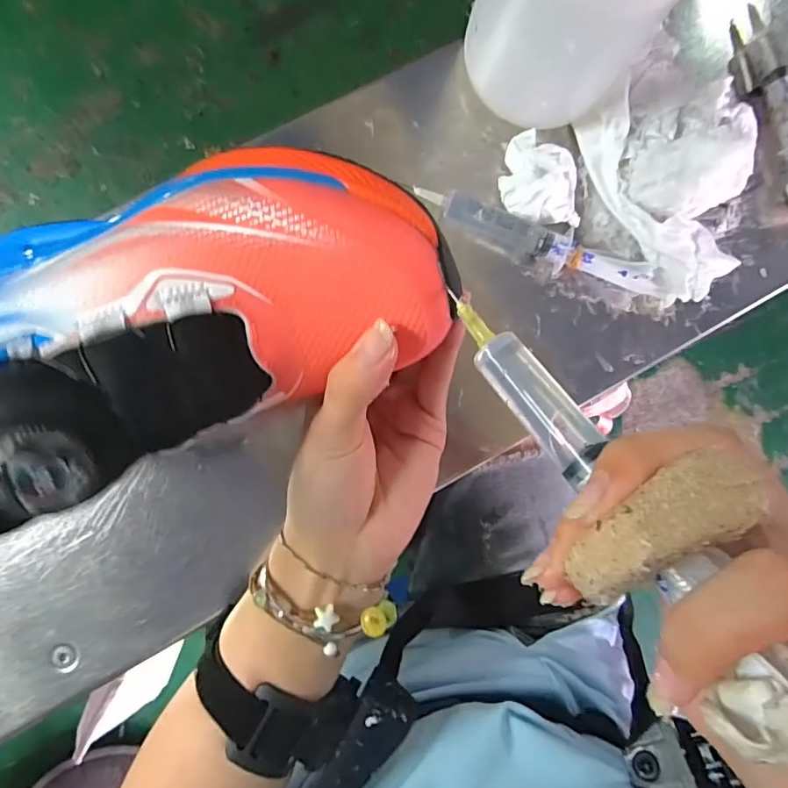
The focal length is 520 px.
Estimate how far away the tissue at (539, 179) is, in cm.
31.4
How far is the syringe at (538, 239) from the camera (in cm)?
31.4
